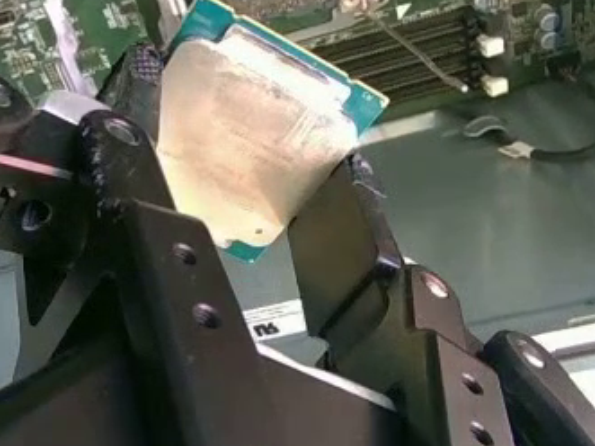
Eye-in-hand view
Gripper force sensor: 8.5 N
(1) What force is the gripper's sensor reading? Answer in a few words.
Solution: 8.5 N
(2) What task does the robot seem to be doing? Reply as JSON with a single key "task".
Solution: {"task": "installing or removing a computer processor"}
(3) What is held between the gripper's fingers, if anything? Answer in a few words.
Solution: A computer processor chip
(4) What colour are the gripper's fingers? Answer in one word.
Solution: Black
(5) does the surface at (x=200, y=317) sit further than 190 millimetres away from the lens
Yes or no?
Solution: No.
